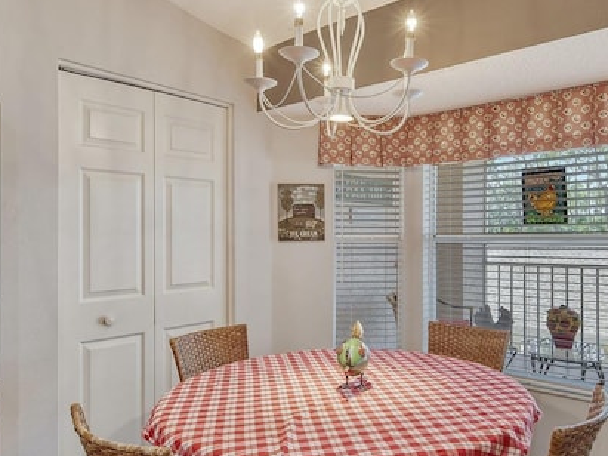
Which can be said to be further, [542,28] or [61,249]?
[61,249]

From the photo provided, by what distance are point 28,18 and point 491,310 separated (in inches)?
113

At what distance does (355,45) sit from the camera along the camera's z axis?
70.1 inches

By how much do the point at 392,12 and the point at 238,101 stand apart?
110 centimetres

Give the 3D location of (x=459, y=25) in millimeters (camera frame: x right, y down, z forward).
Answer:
(737, -951, 2259)

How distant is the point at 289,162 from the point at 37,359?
1813 mm

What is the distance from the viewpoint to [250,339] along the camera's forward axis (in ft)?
10.3

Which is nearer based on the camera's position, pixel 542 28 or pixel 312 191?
pixel 542 28

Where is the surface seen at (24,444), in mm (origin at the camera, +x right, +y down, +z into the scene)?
(-1193, 939, 2232)

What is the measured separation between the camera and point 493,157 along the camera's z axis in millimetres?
2804

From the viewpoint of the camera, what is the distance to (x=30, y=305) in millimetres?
2270

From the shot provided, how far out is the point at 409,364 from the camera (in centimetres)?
204

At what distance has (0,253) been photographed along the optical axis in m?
2.20

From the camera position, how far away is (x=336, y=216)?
3.41 meters

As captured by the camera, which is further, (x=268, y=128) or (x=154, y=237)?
(x=268, y=128)

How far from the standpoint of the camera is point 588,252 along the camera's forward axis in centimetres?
258

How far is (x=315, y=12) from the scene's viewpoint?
267 centimetres

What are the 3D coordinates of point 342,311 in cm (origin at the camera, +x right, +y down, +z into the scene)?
(28, 59, 342)

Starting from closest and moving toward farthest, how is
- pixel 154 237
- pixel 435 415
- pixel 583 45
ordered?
pixel 435 415
pixel 583 45
pixel 154 237

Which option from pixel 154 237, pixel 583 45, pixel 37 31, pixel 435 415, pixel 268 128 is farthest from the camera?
pixel 268 128

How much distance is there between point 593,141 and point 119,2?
2.52 m

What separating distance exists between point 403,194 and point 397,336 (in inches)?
39.4

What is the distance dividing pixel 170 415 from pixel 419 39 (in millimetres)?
2018
